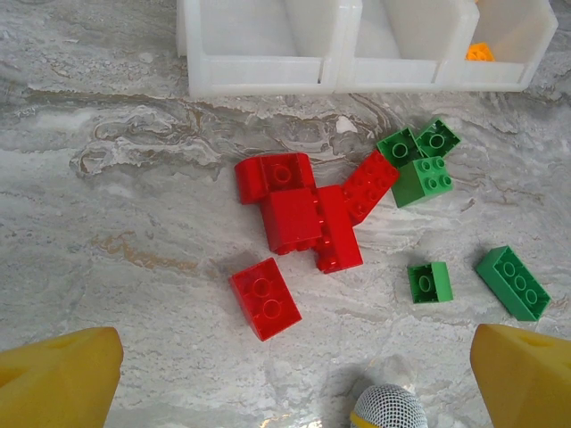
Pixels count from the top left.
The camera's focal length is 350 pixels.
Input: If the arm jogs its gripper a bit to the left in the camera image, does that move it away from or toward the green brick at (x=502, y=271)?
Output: Away from
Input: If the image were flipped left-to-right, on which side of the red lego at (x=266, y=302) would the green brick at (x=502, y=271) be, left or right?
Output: Left
